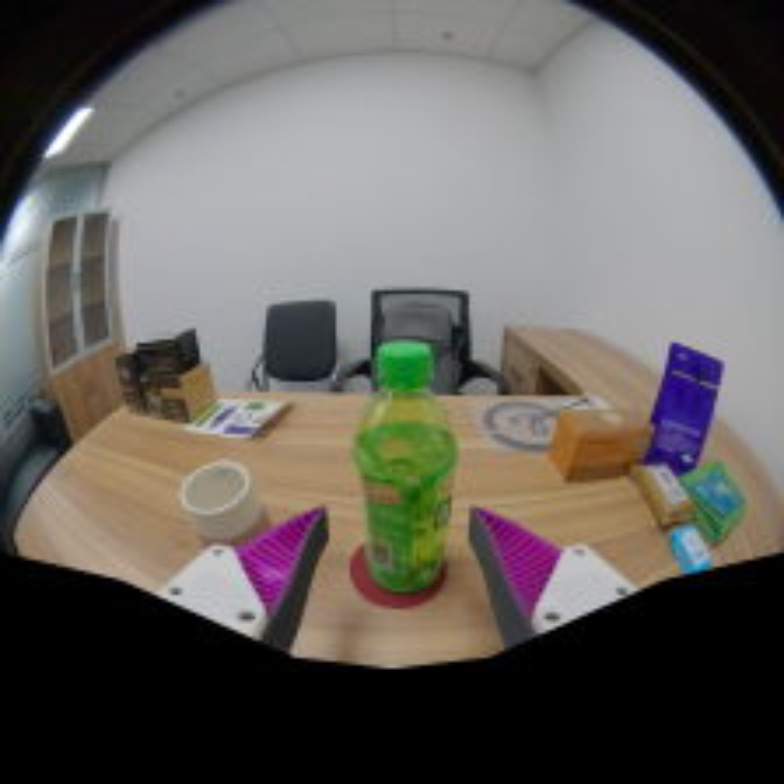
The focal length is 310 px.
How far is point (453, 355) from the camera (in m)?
1.14
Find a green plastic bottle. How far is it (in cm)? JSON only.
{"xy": [404, 467], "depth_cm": 15.1}
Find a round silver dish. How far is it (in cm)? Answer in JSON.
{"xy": [523, 425], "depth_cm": 49.0}
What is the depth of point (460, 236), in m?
1.38
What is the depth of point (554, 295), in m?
1.46
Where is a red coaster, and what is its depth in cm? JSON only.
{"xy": [397, 600], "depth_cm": 21.5}
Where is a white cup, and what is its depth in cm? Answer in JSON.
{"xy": [222, 495], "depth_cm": 26.9}
